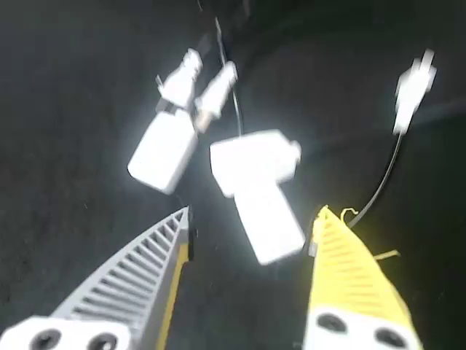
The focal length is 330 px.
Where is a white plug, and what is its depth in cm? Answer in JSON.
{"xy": [415, 82], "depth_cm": 22.9}
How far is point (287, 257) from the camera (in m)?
0.211
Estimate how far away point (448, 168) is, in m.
0.212
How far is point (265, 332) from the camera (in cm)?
20.2
